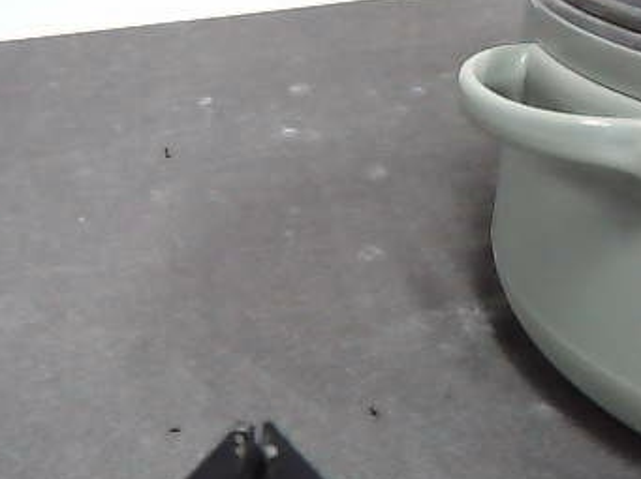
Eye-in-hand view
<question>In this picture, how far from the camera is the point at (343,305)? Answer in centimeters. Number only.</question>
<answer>37.0</answer>
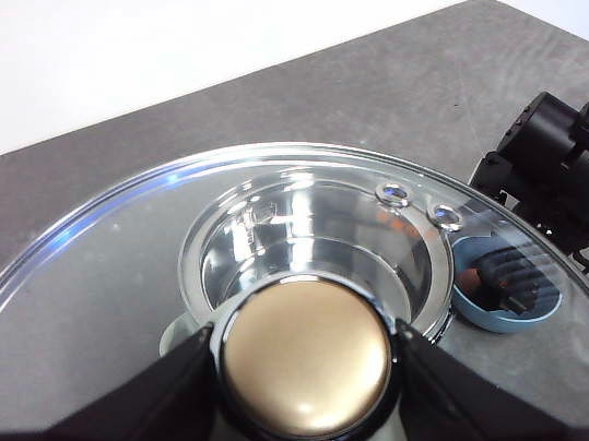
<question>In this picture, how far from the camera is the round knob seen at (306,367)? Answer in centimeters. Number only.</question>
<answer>10.2</answer>
